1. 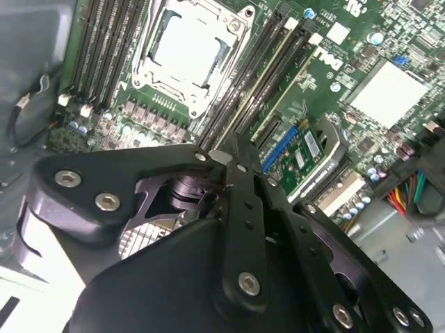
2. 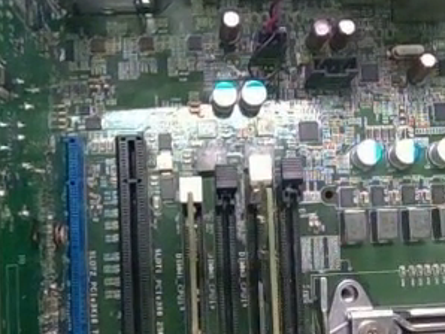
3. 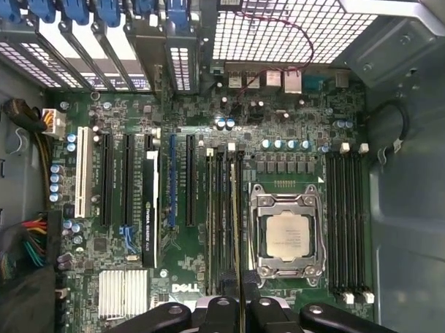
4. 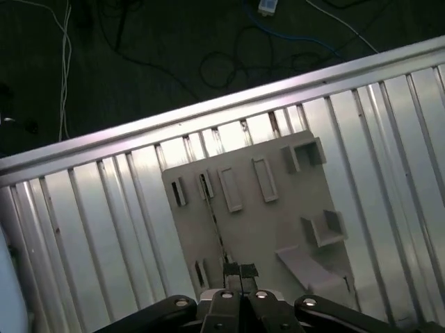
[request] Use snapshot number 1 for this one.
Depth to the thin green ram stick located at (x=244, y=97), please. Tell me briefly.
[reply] Depth: 0.240 m.
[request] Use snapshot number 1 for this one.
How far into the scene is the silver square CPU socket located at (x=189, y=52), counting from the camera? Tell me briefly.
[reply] 0.217 m.
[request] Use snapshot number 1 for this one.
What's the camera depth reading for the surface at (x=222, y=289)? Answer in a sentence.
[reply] I'd say 0.060 m.
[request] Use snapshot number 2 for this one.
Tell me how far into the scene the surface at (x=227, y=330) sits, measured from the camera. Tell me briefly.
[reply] 0.183 m or so.
